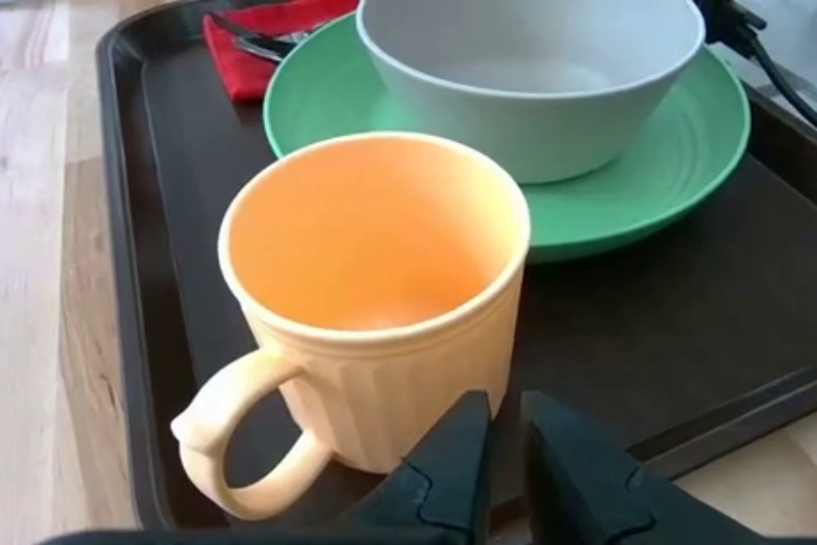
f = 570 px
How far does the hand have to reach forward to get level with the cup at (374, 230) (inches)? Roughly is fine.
4 inches.

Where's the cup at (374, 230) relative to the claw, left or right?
Left.

